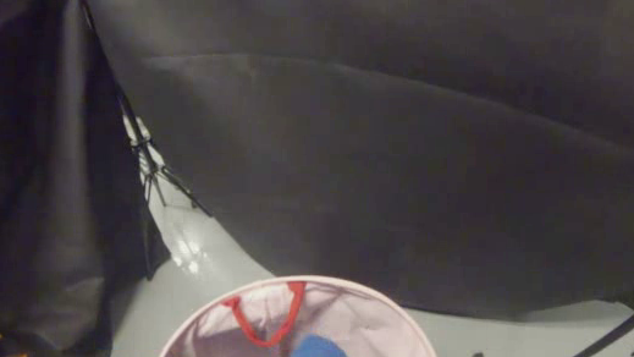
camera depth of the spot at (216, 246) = 0.884 m.
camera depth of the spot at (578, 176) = 0.463 m.
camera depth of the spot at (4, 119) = 0.519 m.
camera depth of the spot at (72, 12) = 0.556 m.
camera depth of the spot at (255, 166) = 0.694 m.
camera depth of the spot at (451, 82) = 0.475 m.
